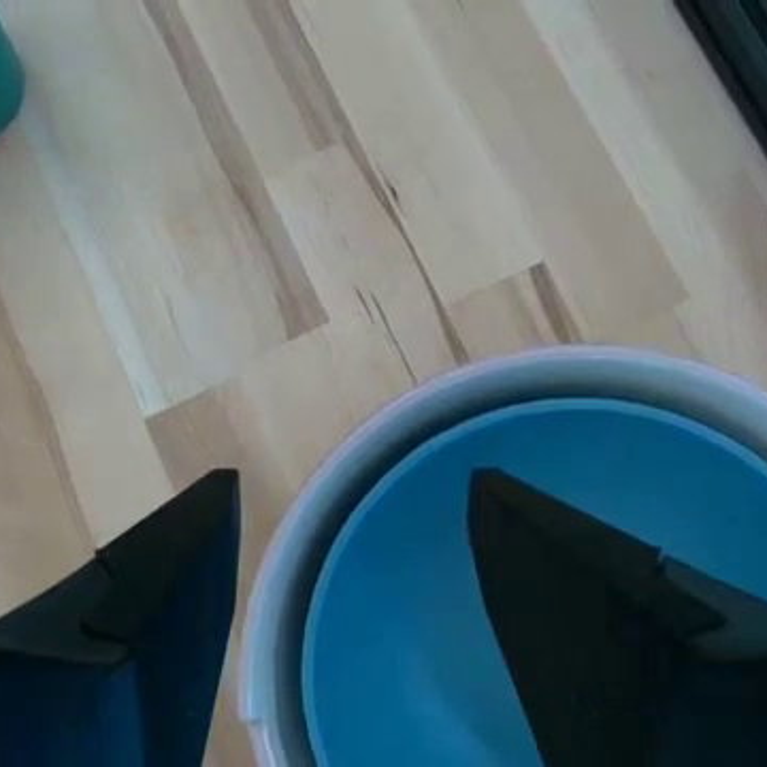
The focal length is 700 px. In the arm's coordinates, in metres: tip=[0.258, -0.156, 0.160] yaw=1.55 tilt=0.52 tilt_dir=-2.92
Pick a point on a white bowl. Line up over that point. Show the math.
White bowl: pixel (280, 557)
Going straight down, the gripper lands at: (378, 496)
Error right in the picture ≈ -0.028 m
Error up in the picture ≈ -0.018 m
Picture right, in the arm's axes = (cos(yaw), sin(yaw)) = (cos(1.55), sin(1.55)) = (0.021, 1.000)
Picture up, in the arm's axes = (-sin(yaw), cos(yaw)) = (-1.000, 0.021)
Move = error right · picture right + error up · picture up = -0.028 · (0.021, 1.000) + (-0.018) · (-1.000, 0.021) = (0.017, -0.028) m
Goal = tip + move = (0.258, -0.156) + (0.017, -0.028) = (0.275, -0.184) m
Distance to move = √(0.017² + (-0.028)²) = 0.033 m
Already lined up (within 0.02 m)? 0.033 ≥ 0.02, so no
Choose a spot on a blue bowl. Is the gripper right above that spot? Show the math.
Blue bowl: pixel (682, 486)
Going straight down, the gripper lands at: (378, 496)
Error right in the picture ≈ 0.088 m
Error up in the picture ≈ 0.003 m
Picture right, in the arm's axes = (cos(yaw), sin(yaw)) = (cos(1.55), sin(1.55)) = (0.021, 1.000)
Picture up, in the arm's axes = (-sin(yaw), cos(yaw)) = (-1.000, 0.021)
Move = error right · picture right + error up · picture up = 0.088 · (0.021, 1.000) + 0.003 · (-1.000, 0.021) = (-0.001, 0.088) m
Goal = tip + move = (0.258, -0.156) + (-0.001, 0.088) = (0.257, -0.068) m
Distance to move = √((-0.001)² + 0.088²) = 0.088 m
Lined up (within 0.02 m)? 0.088 ≥ 0.02, so no
